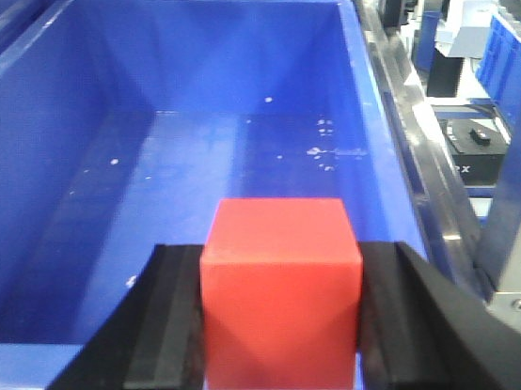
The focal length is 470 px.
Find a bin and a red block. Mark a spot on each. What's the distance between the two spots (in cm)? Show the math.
Bin: pixel (132, 112), depth: about 66.4 cm
Red block: pixel (282, 263), depth: about 9.6 cm
Offset in the image plane: about 22.1 cm
Depth offset = 66.4 - 9.6 = 56.8 cm
Distance = sqrt(offset in the image plane^2 + depth offset^2) = sqrt(22.1^2 + 56.8^2) = 60.9 cm
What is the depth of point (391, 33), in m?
0.88
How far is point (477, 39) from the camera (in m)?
1.50
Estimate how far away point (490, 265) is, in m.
0.42
